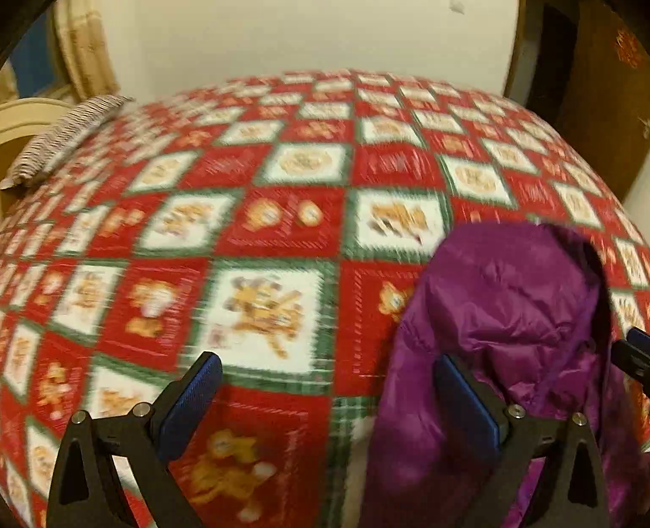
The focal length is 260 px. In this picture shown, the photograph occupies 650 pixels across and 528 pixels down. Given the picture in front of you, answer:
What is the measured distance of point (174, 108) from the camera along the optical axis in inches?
21.06

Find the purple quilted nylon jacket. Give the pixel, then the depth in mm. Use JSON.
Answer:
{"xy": [495, 326], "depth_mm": 116}

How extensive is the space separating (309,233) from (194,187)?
0.162 metres

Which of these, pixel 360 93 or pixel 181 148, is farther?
pixel 360 93

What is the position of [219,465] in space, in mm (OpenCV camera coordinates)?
(-59, 111, 105)

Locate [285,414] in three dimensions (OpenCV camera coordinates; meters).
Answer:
(-0.022, 0.082, 0.126)

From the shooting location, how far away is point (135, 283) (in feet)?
0.612

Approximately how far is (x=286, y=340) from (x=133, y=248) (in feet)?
0.627

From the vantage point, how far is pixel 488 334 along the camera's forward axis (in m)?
0.117

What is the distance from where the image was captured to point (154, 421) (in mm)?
56

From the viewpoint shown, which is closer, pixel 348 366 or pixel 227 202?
pixel 348 366

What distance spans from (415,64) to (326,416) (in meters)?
1.736

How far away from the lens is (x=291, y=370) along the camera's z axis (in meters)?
0.142

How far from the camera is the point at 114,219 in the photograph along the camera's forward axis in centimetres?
24.8

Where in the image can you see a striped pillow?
(66,135)

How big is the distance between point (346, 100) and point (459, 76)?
1.407 metres

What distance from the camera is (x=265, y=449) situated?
0.370ft

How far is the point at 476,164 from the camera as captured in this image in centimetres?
28.2

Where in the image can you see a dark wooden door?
(614, 92)

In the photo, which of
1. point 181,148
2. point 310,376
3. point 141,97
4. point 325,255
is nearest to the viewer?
point 310,376

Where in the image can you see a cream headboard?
[19, 126]
